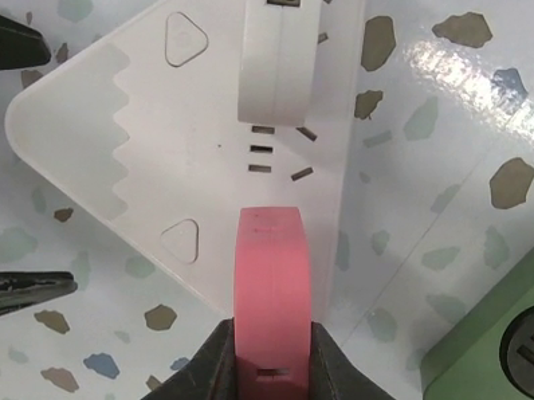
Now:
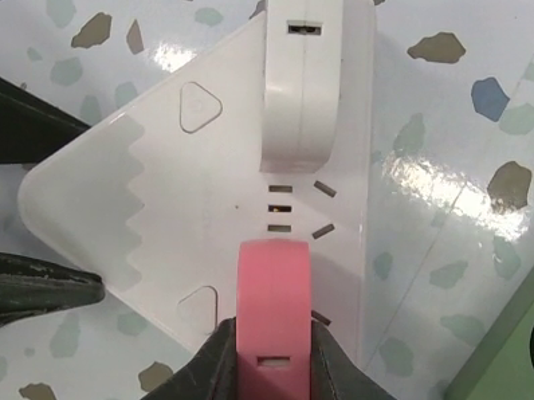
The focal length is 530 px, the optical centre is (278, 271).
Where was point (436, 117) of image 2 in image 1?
[451, 103]
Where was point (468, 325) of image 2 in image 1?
[451, 305]
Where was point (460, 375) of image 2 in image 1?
[437, 349]
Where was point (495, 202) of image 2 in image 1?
[495, 195]
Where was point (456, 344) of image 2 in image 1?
[438, 320]
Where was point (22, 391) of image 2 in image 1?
[36, 316]
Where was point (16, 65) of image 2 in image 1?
out of view
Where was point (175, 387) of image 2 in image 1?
on the gripper
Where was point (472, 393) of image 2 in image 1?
[443, 376]
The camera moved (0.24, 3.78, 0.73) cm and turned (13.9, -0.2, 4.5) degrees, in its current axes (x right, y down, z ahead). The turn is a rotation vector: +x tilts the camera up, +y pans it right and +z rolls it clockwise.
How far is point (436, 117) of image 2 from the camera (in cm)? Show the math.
In image 1: (451, 103)
Lens distortion: small
With the camera's turn undone = (451, 103) rotated by (-13.9, 0.2, -4.5) degrees = (437, 224)
Parallax in y = 224 − 117 = 107 px
Pixels from centre = 224 − 271 = -47 px
Depth = (focal length × move down − pixels from centre × move ahead) ÷ parallax = (530 × 3.78 − (-47) × 0.73) ÷ 107 = (2003.4 − (-34.31)) ÷ 107 = 2037.71 ÷ 107 = 19.0 cm
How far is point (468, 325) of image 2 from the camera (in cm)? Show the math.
In image 1: (451, 305)
Lens distortion: small
With the camera's turn undone = (451, 305) rotated by (-13.9, 0.2, -4.5) degrees = (468, 424)
Parallax in y = 424 − 325 = 99 px
Pixels from centre = 424 − 271 = 153 px
Depth = (focal length × move down − pixels from centre × move ahead) ÷ parallax = (530 × 3.78 − 153 × 0.73) ÷ 99 = (2003.4 − 111.69) ÷ 99 = 1891.71 ÷ 99 = 19.1 cm
